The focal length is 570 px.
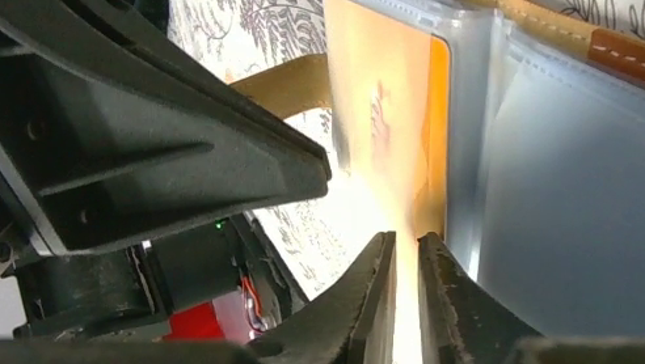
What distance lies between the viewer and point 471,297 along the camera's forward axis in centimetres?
9.4

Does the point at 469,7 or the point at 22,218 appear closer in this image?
the point at 469,7

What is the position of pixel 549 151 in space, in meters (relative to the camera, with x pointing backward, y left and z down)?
(-0.100, -0.042, -0.006)

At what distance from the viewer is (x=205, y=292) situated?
0.446m

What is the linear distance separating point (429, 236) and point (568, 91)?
0.054m

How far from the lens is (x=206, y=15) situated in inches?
14.52

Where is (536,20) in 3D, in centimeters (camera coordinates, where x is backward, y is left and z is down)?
(-10.3, -4.1, -3.1)

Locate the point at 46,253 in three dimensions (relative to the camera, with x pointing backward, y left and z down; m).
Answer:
(-0.182, 0.081, 0.021)

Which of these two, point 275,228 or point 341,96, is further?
point 275,228

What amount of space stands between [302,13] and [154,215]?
0.093 m

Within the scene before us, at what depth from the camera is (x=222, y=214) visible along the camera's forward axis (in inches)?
7.06

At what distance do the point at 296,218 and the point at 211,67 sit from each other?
0.472 feet

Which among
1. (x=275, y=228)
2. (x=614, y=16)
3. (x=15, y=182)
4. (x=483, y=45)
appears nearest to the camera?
(x=614, y=16)

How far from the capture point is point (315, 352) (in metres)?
0.074

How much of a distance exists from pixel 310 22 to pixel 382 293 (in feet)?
0.437

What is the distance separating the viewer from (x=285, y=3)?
23.4 cm

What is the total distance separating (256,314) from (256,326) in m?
0.039

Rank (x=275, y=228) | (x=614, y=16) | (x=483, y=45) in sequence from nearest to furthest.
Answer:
(x=614, y=16), (x=483, y=45), (x=275, y=228)

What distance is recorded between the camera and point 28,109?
16.4 cm

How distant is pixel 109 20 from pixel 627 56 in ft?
0.444

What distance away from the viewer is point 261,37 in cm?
27.8

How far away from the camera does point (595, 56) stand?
0.301 feet

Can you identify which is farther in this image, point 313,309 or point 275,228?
point 275,228
